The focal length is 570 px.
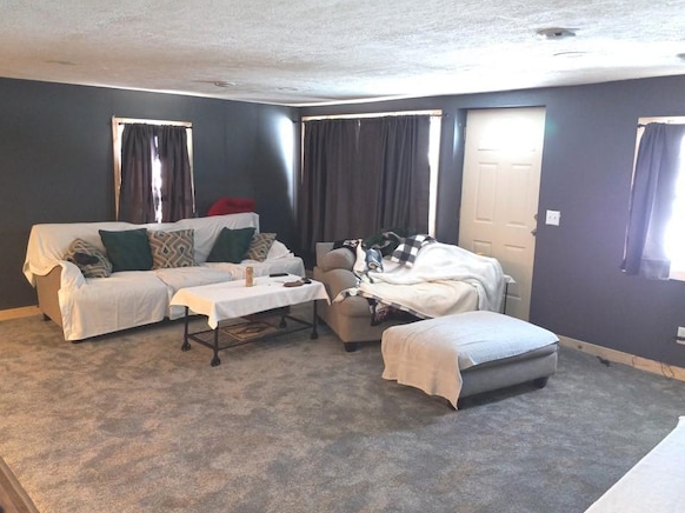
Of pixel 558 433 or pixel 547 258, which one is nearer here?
pixel 558 433

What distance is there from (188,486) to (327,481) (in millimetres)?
661

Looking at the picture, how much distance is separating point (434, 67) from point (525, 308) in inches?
98.3

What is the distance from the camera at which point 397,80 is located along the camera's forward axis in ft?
15.1

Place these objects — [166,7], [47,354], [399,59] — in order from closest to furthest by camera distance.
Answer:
1. [166,7]
2. [399,59]
3. [47,354]

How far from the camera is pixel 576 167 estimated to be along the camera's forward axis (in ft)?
15.5

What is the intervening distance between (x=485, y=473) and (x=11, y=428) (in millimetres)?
2601

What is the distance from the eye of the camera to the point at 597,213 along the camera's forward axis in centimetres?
461

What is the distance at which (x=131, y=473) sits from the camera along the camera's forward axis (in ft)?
9.09

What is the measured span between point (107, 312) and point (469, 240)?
11.2ft

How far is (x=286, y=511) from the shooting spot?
8.30 feet

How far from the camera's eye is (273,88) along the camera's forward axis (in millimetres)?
5316

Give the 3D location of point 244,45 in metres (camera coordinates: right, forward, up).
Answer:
(-0.54, 3.15, 1.17)

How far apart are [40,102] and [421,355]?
411cm

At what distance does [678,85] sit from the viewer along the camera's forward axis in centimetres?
408

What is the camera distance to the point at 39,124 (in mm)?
5139

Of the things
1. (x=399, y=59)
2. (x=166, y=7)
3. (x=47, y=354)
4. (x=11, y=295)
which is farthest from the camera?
(x=11, y=295)

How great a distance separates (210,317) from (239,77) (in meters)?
1.92

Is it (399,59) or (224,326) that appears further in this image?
(224,326)

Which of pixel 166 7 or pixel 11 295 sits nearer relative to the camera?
pixel 166 7

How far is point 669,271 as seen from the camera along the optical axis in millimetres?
4213

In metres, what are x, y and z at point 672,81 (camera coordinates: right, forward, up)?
(2.35, 4.10, 1.24)

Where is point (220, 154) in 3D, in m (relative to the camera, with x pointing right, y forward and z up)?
(-1.41, 6.56, 1.18)
